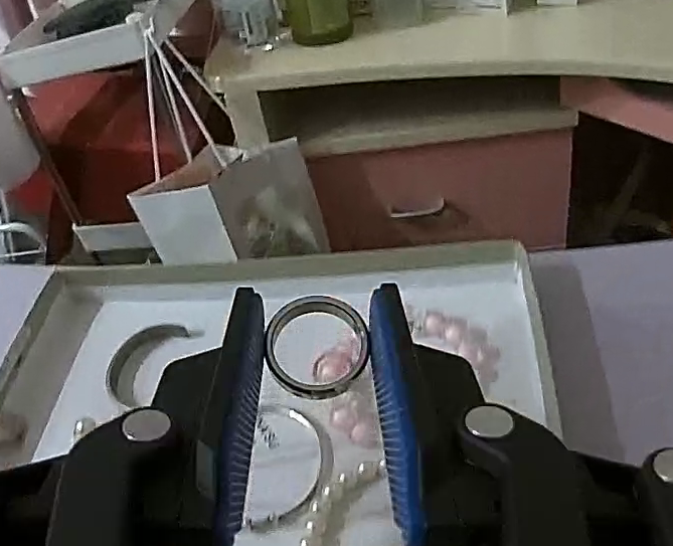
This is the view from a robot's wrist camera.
Prompt: Is the point at <203, 517> nearer than 5.7 cm to the camera or not? Return a boolean.
Response: false

Prompt: Which is closer to the camera if you compare the point at <158, 113> and the point at <53, 415>?
Response: Going with the point at <53, 415>.

Prompt: Find the depth of the point at <403, 475>. Round it.
Response: Looks like 8 cm.

Prompt: How far into the scene is the point at <171, 351>, counting from the camera? Round it.
Response: Estimated at 35 cm.

Prompt: Which has the larger distance to the camera, the point at <536, 61> or the point at <189, 312>?
Response: It would be the point at <536, 61>.

Prompt: For the log: distance between the point at <158, 113> and the point at <189, 312>? Round it.
Response: I'd say 33 cm.

